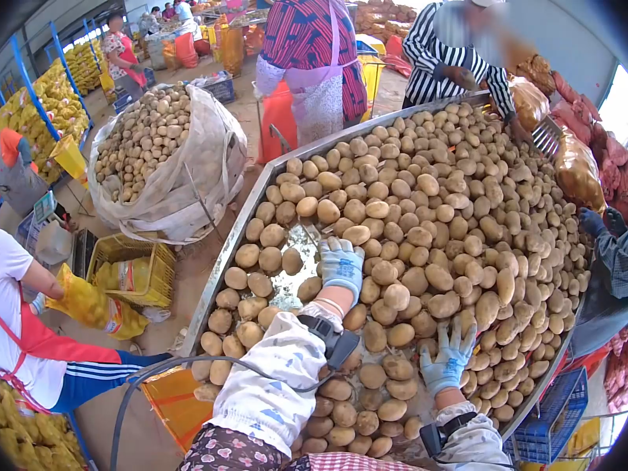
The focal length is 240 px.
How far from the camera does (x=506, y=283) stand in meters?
0.381

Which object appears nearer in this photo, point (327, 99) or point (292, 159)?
point (292, 159)

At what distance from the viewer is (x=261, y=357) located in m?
0.285

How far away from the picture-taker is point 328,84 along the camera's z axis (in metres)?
0.721

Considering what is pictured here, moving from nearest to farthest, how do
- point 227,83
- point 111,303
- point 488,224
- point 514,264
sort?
point 514,264 < point 488,224 < point 111,303 < point 227,83

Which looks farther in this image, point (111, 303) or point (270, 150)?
point (270, 150)

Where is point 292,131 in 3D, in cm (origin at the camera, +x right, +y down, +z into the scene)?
(-10.4, -52.9, 113.9)

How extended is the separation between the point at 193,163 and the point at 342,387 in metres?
1.053

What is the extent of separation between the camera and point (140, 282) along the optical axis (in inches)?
40.27

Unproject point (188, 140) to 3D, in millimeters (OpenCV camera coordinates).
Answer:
(-562, -434, 920)

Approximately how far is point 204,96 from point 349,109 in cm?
81.8

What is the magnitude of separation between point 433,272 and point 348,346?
9.75 inches

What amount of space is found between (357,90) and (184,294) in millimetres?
1353

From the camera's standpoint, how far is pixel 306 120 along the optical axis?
872 millimetres

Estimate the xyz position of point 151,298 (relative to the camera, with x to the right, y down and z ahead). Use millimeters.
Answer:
(-829, 320, 1002)

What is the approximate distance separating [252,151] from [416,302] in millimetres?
1736

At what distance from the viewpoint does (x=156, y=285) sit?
3.412 ft

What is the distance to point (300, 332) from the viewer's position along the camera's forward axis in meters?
0.322

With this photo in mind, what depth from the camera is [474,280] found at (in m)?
0.422

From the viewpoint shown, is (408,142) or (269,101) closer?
(408,142)

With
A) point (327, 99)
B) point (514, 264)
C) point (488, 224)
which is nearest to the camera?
point (514, 264)

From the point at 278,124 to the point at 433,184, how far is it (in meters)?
0.890

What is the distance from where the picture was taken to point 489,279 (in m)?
0.418
